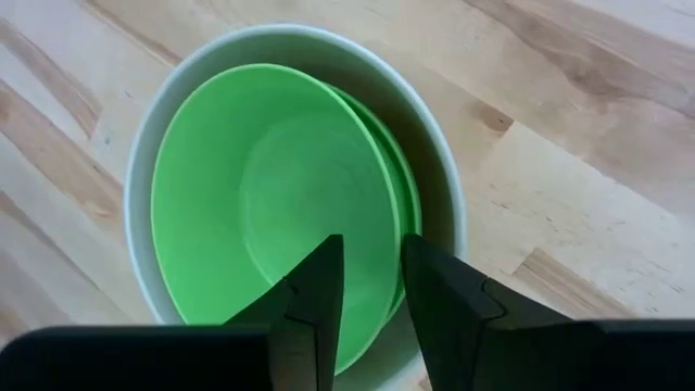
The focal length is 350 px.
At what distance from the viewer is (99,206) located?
26.8 cm

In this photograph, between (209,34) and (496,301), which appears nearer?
(496,301)

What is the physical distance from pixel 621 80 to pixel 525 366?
159 millimetres

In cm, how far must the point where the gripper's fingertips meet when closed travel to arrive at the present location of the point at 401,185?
2.8

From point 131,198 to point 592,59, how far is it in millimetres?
214

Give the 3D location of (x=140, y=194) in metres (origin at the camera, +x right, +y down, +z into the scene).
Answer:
(-0.092, 0.001, 0.158)

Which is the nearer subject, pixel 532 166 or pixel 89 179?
pixel 532 166

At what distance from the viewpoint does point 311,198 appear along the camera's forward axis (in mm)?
168

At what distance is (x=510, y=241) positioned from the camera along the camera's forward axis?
0.174 metres

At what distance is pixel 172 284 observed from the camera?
152 millimetres

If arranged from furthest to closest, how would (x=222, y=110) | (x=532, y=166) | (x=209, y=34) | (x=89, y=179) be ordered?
(x=89, y=179)
(x=209, y=34)
(x=532, y=166)
(x=222, y=110)

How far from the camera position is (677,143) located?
0.487ft

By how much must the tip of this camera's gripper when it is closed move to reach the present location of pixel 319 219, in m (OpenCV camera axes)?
(-0.023, -0.006, 0.061)

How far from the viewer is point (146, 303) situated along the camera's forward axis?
0.261 m

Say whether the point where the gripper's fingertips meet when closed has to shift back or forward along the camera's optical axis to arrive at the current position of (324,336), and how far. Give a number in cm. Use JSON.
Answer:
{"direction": "back", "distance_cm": 4.4}

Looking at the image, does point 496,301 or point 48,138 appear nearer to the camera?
point 496,301

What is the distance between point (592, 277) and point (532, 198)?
0.148 feet

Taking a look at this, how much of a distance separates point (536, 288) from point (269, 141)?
14.6cm

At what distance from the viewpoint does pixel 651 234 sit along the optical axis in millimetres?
154

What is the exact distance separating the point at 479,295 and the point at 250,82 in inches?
4.40

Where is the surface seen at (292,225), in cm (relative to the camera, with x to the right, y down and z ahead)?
(-2.6, 1.6, 17.5)

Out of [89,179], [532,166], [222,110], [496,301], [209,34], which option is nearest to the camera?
[496,301]

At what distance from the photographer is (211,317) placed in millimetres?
155

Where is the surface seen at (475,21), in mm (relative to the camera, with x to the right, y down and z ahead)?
(62, -83, 170)

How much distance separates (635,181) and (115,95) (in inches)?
12.40

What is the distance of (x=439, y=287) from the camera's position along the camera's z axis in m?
0.077

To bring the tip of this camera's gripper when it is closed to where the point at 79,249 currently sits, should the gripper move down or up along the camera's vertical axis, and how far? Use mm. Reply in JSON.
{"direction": "down", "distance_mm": 26}
